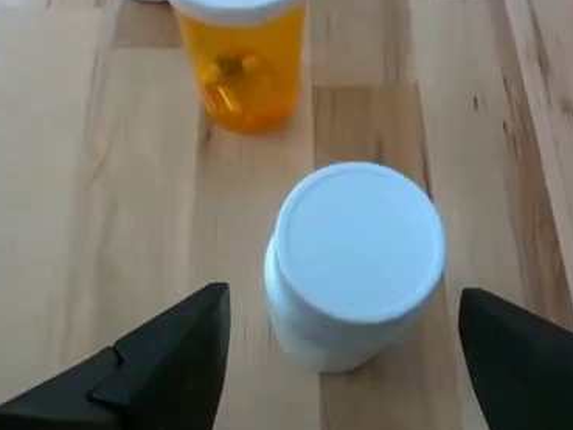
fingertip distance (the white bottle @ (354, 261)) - 1.5 cm
